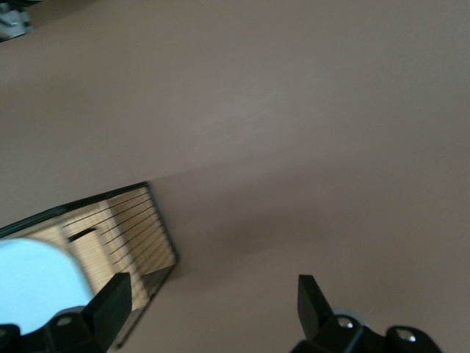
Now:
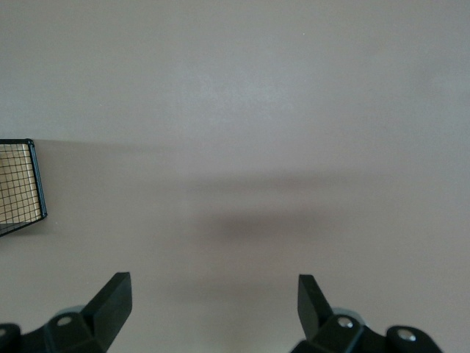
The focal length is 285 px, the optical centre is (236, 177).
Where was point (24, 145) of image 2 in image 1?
[143, 189]
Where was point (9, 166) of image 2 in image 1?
[137, 215]
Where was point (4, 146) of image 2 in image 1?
[128, 194]
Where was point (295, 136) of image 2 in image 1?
[419, 91]
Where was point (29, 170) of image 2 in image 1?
[152, 214]
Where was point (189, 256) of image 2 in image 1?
[340, 254]
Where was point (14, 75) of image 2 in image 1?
[114, 122]
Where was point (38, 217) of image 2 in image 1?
[173, 260]
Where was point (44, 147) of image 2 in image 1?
[157, 186]
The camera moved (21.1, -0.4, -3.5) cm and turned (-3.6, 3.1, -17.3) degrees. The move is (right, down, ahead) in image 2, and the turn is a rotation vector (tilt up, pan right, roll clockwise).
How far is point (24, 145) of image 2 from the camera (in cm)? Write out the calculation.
Same point in image 1: (143, 189)
Lens distortion: small
Corrected for the turn = (143, 189) rotated by (3.6, -3.1, 17.3) degrees = (129, 140)
Parallax in x = 129 - 24 = 105 px
Pixels from centre = 129 - 236 = -107 px
Depth = (focal length · move right - pixels from centre · move ahead) / parallax = (285 · 21.1 - (-107) · (-3.5)) / 105 = (6013.5 - 374.5) / 105 = 5639 / 105 = 53.7 cm
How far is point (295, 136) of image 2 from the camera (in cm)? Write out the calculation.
Same point in image 1: (419, 91)
Lens distortion: small
Corrected for the turn = (419, 91) rotated by (3.6, -3.1, 17.3) degrees = (420, 130)
Parallax in x = 420 - 295 = 125 px
Pixels from centre = 420 - 236 = 184 px
Depth = (focal length · move right - pixels from centre · move ahead) / parallax = (285 · 21.1 - 184 · (-3.5)) / 125 = (6013.5 - (-644)) / 125 = 6657.5 / 125 = 53.3 cm
